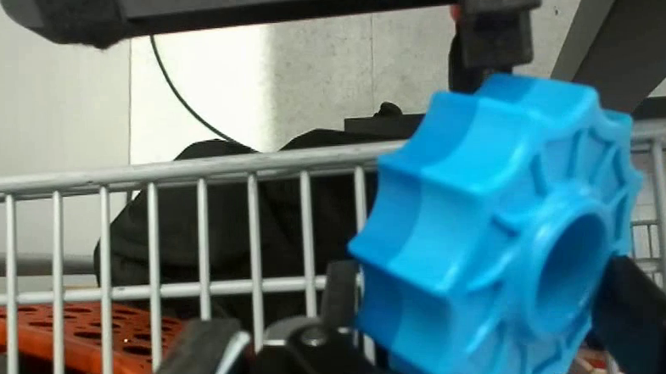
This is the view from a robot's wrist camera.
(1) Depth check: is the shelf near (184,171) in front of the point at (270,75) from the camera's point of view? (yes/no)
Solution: yes
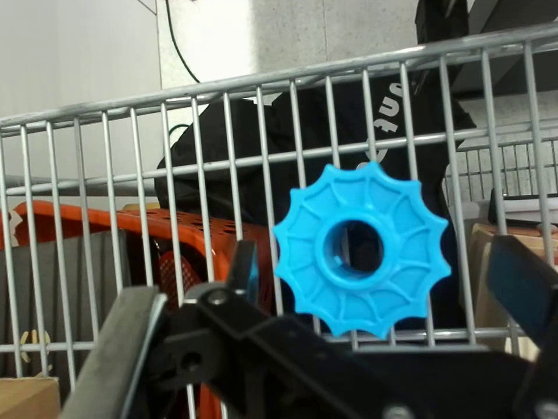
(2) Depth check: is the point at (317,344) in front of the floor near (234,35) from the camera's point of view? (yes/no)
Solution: yes
